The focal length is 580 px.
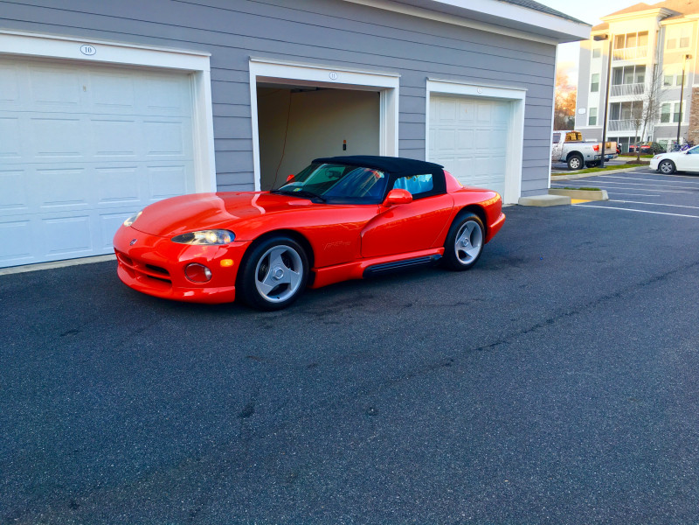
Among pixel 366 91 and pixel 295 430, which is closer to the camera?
pixel 295 430

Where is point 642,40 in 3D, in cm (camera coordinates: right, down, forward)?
(2153, -1627, 4288)

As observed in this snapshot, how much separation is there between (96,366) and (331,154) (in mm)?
8815

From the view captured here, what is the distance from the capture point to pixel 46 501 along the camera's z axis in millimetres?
2453

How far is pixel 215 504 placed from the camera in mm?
2451

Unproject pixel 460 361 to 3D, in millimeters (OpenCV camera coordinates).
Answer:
(763, 680, 4000)

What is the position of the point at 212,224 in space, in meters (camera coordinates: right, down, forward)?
(-1.12, -0.31, 4.80)

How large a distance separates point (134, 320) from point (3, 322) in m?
1.06

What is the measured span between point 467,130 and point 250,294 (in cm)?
833

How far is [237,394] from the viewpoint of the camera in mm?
3467

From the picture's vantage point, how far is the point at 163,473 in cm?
267

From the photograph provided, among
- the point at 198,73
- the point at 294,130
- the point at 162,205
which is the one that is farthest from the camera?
the point at 294,130

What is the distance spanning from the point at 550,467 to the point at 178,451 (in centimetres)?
178

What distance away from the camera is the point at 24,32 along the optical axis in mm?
6227

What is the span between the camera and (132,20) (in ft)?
22.9

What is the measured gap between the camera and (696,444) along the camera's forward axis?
296cm

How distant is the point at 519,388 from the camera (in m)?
3.59

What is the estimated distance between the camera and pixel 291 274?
513 centimetres

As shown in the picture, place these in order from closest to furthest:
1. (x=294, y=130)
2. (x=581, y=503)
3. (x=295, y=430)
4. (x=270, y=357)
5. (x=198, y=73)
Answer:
(x=581, y=503) < (x=295, y=430) < (x=270, y=357) < (x=198, y=73) < (x=294, y=130)

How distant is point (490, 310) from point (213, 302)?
2410 millimetres

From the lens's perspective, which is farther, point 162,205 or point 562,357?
point 162,205

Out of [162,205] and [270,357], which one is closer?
[270,357]

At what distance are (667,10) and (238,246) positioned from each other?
4713 centimetres
